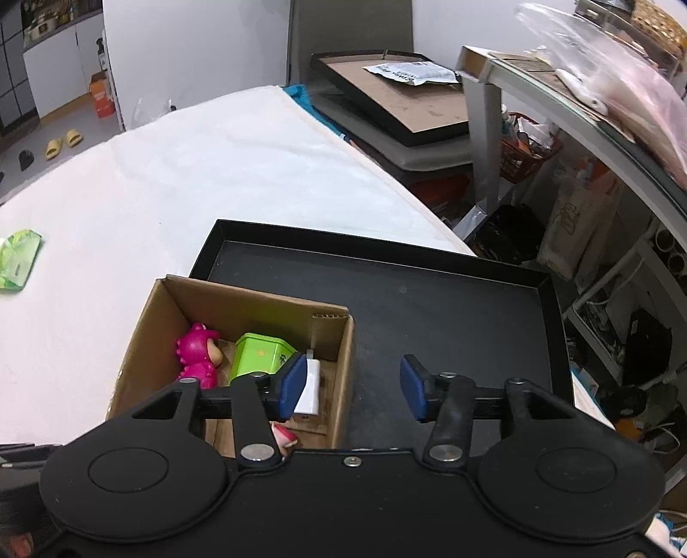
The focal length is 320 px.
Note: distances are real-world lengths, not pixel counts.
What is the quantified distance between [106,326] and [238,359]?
183mm

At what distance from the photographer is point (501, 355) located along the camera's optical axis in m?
0.30

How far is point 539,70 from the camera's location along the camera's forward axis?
294 mm

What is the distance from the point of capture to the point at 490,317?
1.079ft

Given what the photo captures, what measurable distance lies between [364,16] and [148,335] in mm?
875

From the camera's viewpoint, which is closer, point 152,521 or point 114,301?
point 152,521

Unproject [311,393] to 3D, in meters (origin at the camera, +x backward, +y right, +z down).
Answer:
(-0.221, -0.030, 0.079)

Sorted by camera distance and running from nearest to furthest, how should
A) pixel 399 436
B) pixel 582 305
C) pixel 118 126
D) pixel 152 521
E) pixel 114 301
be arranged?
pixel 152 521 < pixel 399 436 < pixel 114 301 < pixel 582 305 < pixel 118 126

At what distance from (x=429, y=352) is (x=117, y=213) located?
1.453 feet

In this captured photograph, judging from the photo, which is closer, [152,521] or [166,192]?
[152,521]

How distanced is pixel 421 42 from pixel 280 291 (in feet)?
2.94

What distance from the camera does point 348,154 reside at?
462 mm

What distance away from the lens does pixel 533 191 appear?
0.72m

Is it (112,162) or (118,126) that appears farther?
(118,126)

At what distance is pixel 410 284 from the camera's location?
0.34 m

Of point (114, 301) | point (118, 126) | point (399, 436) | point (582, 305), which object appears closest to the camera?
point (399, 436)

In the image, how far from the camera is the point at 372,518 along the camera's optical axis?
40mm

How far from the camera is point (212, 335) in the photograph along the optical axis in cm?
24.7

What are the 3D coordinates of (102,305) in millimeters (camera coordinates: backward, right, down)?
(-278, -281, 25)

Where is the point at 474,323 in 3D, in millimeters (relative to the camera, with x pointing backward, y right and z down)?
(-322, 129, 43)

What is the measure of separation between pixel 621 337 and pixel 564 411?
2.412ft

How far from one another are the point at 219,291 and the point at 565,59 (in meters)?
0.40

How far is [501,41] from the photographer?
565 millimetres
